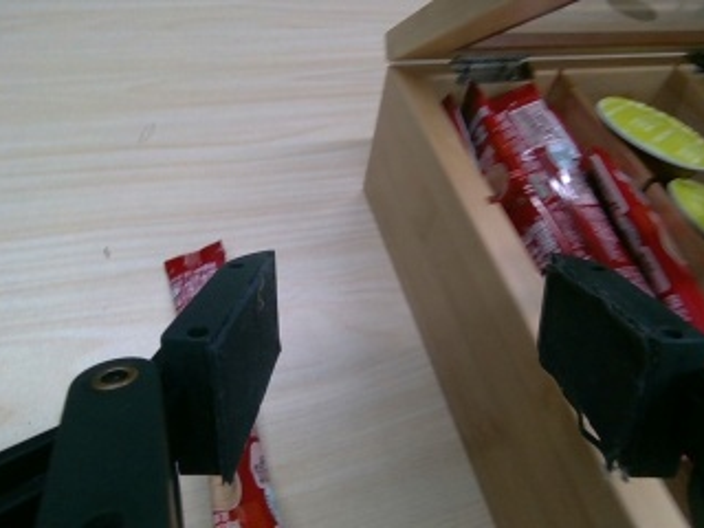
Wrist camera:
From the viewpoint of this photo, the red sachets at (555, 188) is 173 millimetres away.
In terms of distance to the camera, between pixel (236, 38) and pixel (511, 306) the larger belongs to pixel (236, 38).
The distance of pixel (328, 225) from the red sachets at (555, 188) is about 110 millimetres.
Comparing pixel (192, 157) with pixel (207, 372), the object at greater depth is pixel (192, 157).
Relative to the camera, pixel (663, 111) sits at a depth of 233 millimetres.
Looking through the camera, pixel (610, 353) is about 76 millimetres away.
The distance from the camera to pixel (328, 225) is 240 millimetres.
